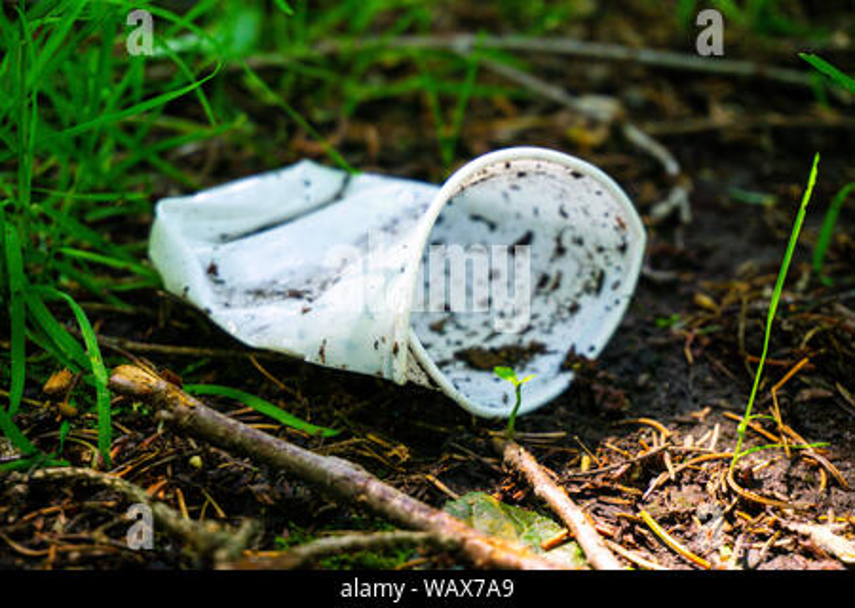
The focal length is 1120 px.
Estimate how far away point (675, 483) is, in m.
0.24
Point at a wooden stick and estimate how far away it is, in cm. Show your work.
Pixel: (320, 472)
Opposite edges: (111, 377), (570, 567)
Size in pixels = sqrt((570 - 111)^2 + (567 - 377)^2) = 497 px
True size: about 9.5 cm
Distance from the camera = focal length * true size / size in pixels = 1120 * 9.5 / 497 = 21.4 cm
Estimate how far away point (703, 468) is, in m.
0.24
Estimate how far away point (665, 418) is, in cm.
25.5
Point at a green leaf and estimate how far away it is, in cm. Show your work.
Pixel: (95, 373)
Opposite edges: (65, 293), (109, 466)
Size in pixels = sqrt((109 - 65)^2 + (466 - 293)^2) = 179 px
True size: about 3.6 cm
Distance from the camera = focal length * true size / size in pixels = 1120 * 3.6 / 179 = 22.5 cm
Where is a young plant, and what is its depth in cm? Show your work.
Pixel: (772, 308)
Opposite edges: (734, 464), (817, 152)
Size in pixels = sqrt((817 - 734)^2 + (464 - 152)^2) = 323 px
True size: about 6.4 cm
Distance from the camera = focal length * true size / size in pixels = 1120 * 6.4 / 323 = 22.2 cm
